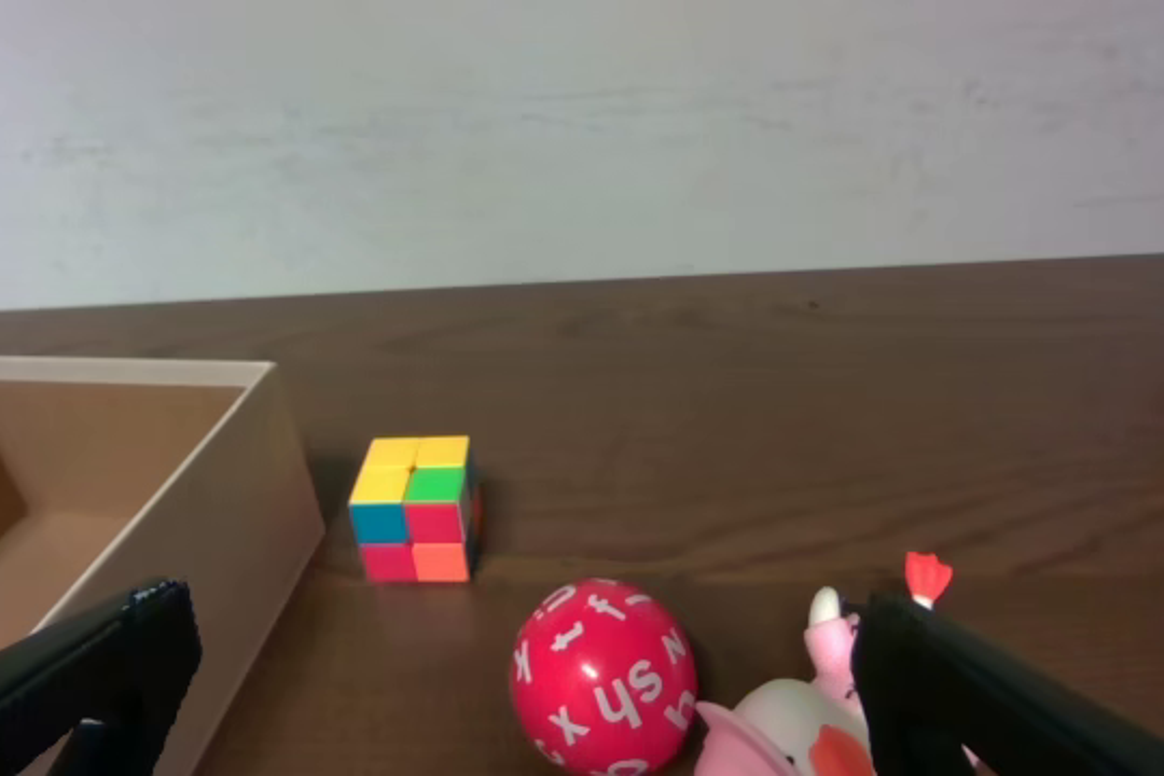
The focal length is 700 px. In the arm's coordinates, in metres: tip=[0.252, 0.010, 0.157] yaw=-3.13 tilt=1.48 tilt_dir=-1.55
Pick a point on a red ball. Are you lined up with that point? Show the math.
Red ball: at (604, 686)
Spot straight below the gripper: below the image
Gap right in the image ≈ 0.013 m
Gap up in the image ≈ 0.075 m
Image right, in the arm's axes = (cos(yaw), sin(yaw)) = (cos(-3.13), sin(-3.13)) = (-1.000, -0.012)
Image up, in the arm's axes = (-sin(yaw), cos(yaw)) = (0.012, -1.000)
Move = gap right × image right + gap up × image up = 0.013 × (-1.000, -0.012) + 0.075 × (0.012, -1.000) = (-0.012, -0.075) m
Goal = tip + move = (0.252, 0.010) + (-0.012, -0.075) = (0.240, -0.065) m
Distance to move = √((-0.012)² + (-0.075)²) = 0.076 m
Lined up (within 0.02 m)? 0.076 ≥ 0.02, so no
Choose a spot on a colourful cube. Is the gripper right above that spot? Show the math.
Colourful cube: at (414, 503)
Spot straight below the gripper: below the image
Gap right in the image ≈ -0.060 m
Gap up in the image ≈ 0.174 m
Image right, in the arm's axes = (cos(yaw), sin(yaw)) = (cos(-3.13), sin(-3.13)) = (-1.000, -0.012)
Image up, in the arm's axes = (-sin(yaw), cos(yaw)) = (0.012, -1.000)
Move = gap right × image right + gap up × image up = -0.060 × (-1.000, -0.012) + 0.174 × (0.012, -1.000) = (0.062, -0.173) m
Goal = tip + move = (0.252, 0.010) + (0.062, -0.173) = (0.314, -0.163) m
Distance to move = √(0.062² + (-0.173)²) = 0.184 m
Lined up (within 0.02 m)? 0.184 ≥ 0.02, so no
